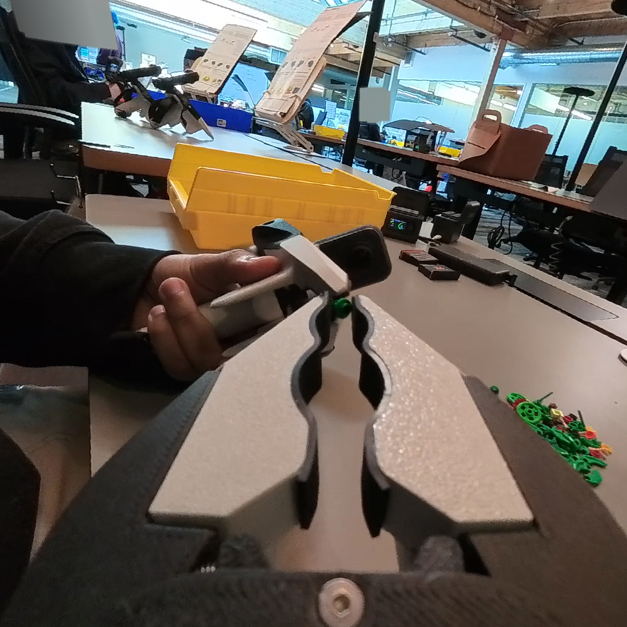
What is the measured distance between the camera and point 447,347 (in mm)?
389

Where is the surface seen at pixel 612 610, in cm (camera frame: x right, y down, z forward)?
(4.0, 4.0, 4.8)

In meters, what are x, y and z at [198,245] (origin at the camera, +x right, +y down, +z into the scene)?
(-0.143, -0.085, 0.526)

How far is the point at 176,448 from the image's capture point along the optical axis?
3.02 inches

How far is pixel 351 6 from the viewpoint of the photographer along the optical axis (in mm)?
1337

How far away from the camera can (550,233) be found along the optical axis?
1914 mm

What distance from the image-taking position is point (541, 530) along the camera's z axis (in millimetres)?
58

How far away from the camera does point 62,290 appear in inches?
10.82

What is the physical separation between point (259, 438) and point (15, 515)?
0.625ft

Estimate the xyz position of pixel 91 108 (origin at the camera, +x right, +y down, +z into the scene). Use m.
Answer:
(-0.720, -0.670, 1.402)

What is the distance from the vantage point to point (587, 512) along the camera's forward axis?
6.0 centimetres

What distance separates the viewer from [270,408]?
0.277 feet

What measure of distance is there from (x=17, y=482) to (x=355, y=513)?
0.173m

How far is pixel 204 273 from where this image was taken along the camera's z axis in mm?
243
